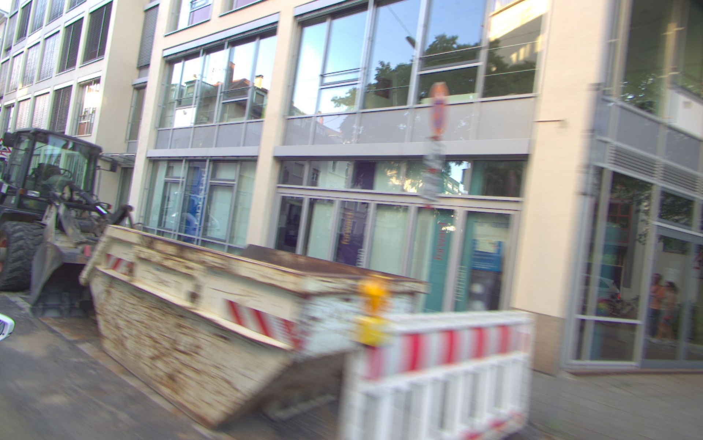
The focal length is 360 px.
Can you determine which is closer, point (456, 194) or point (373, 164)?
point (456, 194)

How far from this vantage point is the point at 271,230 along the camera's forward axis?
8849 mm

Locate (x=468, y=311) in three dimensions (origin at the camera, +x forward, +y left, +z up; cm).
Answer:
(624, -199, -136)

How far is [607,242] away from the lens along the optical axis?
19.3 ft

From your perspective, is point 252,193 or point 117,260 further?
point 252,193

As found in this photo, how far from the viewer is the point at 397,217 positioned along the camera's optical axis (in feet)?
23.6

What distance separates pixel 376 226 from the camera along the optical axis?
744cm

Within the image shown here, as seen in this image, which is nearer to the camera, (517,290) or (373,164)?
(517,290)

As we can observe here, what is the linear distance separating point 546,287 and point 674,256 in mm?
26220

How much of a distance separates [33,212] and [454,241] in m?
7.63

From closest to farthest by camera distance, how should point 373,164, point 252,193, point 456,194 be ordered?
point 456,194 → point 373,164 → point 252,193

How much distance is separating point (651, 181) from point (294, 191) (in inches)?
269

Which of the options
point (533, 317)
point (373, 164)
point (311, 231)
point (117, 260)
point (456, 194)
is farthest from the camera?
point (311, 231)

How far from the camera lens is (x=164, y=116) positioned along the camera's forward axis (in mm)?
12624

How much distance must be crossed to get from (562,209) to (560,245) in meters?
0.51

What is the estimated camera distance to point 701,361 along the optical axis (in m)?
7.63

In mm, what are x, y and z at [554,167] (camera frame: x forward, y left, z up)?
(5350, -2991, 885)

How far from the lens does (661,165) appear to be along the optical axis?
6.02m

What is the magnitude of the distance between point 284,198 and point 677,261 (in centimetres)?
2765

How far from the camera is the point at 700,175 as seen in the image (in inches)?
254

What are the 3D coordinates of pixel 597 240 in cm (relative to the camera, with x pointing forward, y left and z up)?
(552, -372, -15)

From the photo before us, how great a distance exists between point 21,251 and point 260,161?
491 cm

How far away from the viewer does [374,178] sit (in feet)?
24.9
